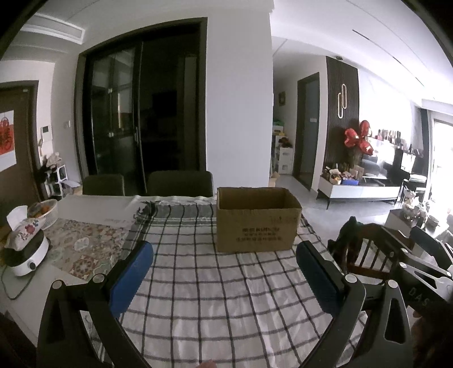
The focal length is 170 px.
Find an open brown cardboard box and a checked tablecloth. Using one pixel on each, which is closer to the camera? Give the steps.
Open brown cardboard box: pixel (256, 224), depth ≈ 44.6 cm
Checked tablecloth: pixel (215, 297), depth ≈ 34.6 cm
Compare the depths: 34.6 < 44.6
Closer: checked tablecloth
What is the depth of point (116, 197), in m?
0.842
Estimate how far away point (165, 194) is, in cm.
89.8
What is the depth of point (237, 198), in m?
0.572
